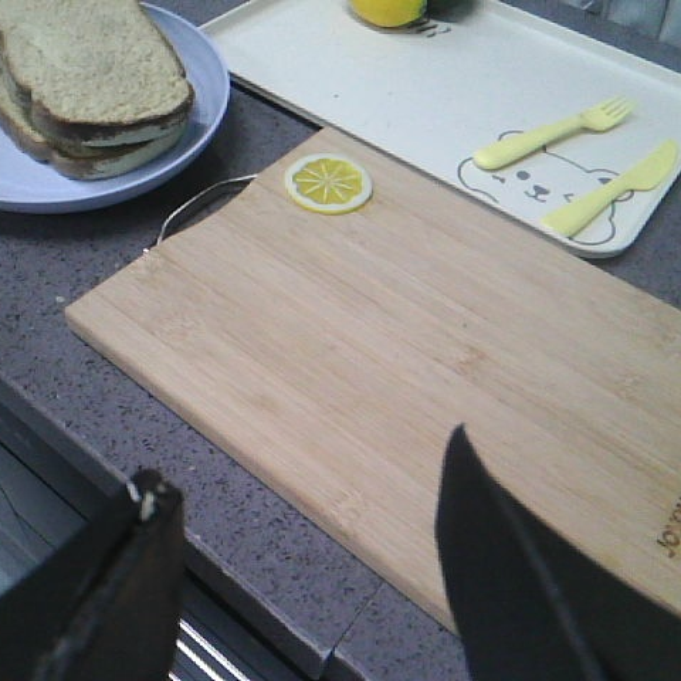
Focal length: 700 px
From the camera's perspective, does the hand sit right or left of the wooden cutting board @ x=327, y=346? Answer: left
With respect to the image's vertical axis, is the lemon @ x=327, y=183 displaced down or up from the bread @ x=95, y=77? Answer: down
Which direction, right or left, gets the wooden cutting board @ x=327, y=346 over to the bread? Answer: left
Which direction, right or left, takes the gripper closer to the lemon? Answer: right
On the screen, to get to the bread, which vertical direction does the wooden cutting board @ x=327, y=346 need to take? Answer: up
